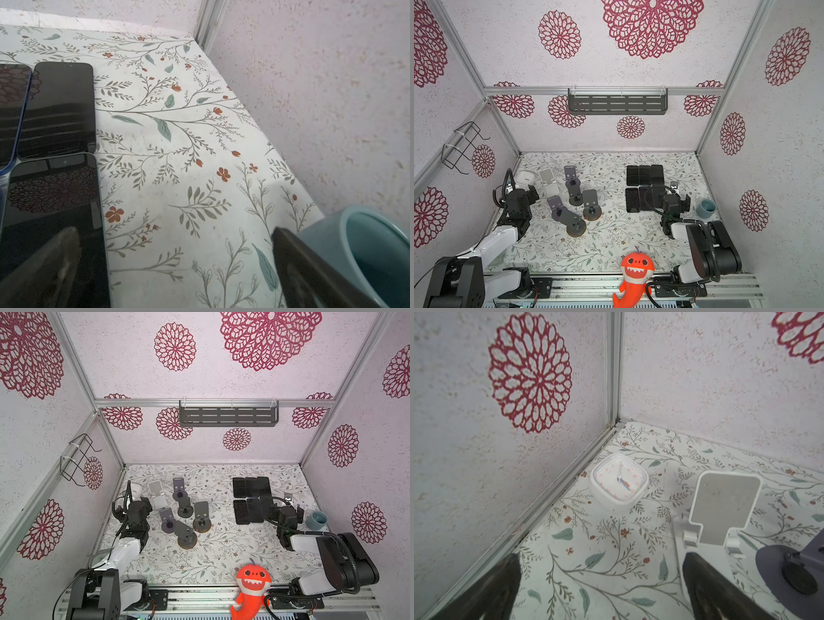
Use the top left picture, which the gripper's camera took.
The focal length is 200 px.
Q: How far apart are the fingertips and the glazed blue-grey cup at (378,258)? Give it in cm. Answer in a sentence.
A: The straight-line distance between the gripper tips and the glazed blue-grey cup at (378,258) is 20.0 centimeters.
